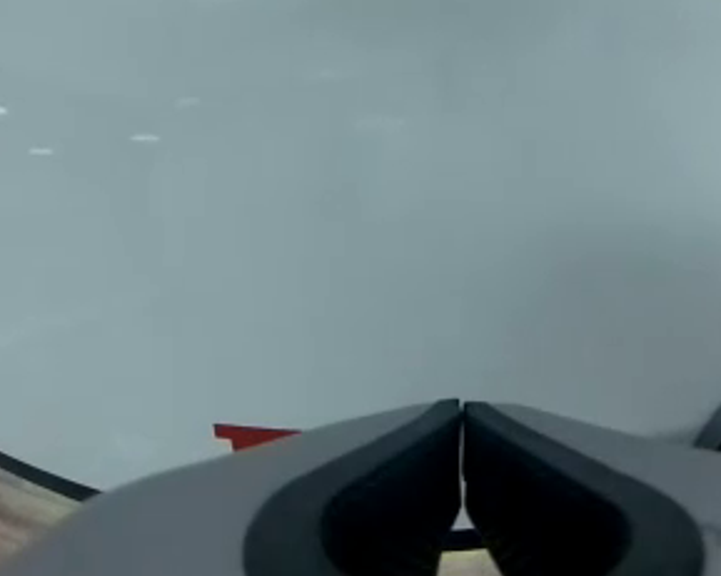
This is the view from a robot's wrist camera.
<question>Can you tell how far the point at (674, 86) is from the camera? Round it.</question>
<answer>15 cm or so.</answer>
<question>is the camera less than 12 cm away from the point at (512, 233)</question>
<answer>no</answer>
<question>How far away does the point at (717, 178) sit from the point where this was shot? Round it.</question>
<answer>Maybe 16 cm.</answer>
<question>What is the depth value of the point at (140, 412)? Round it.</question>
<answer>26 cm, roughly.</answer>
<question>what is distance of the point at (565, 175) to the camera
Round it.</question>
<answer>Around 18 cm.</answer>
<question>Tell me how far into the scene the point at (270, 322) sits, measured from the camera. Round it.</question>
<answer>23 cm from the camera.</answer>
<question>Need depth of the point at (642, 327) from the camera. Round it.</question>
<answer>Close to 19 cm.</answer>
